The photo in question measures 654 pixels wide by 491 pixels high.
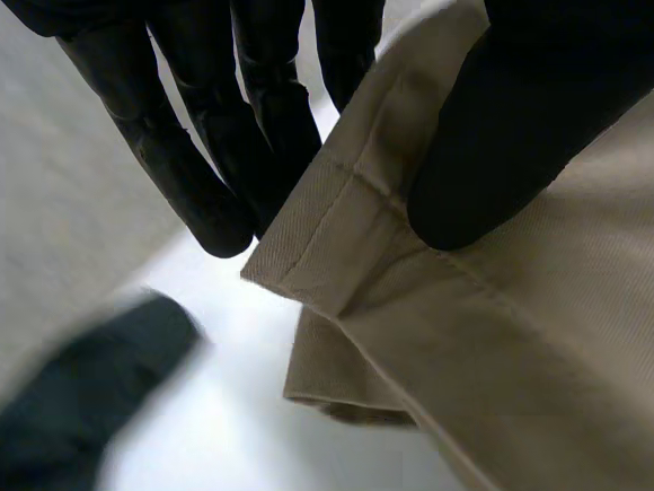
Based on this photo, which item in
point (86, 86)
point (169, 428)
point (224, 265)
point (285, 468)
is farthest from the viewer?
point (86, 86)

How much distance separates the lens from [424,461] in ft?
0.480

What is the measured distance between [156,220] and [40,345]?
0.609ft

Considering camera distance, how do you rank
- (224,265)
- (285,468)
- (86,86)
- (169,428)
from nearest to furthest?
1. (285,468)
2. (169,428)
3. (224,265)
4. (86,86)

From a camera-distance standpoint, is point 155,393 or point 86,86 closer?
point 155,393

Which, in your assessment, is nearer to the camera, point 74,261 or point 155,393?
point 155,393

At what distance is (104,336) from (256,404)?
11.3cm

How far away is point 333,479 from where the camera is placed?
0.156 meters

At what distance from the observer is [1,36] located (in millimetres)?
434

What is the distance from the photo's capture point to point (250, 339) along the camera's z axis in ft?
0.818

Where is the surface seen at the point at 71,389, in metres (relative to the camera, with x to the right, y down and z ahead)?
(-0.141, 0.080, 0.242)

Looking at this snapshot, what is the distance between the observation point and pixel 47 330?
484mm

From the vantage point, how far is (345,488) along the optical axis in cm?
15.1

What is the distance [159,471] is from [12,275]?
0.367 metres

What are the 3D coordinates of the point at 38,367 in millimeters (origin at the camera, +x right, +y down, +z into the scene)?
(-166, 70, 253)

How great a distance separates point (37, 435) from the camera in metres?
0.228

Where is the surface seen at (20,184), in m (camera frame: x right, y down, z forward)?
(-0.316, -0.063, 0.458)

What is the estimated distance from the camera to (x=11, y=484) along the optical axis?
0.751ft

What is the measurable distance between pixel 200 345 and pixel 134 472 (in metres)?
0.079

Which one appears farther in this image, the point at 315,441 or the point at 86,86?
the point at 86,86

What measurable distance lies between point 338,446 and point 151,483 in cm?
9.9

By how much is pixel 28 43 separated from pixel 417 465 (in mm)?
524

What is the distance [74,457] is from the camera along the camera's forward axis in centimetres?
23.2
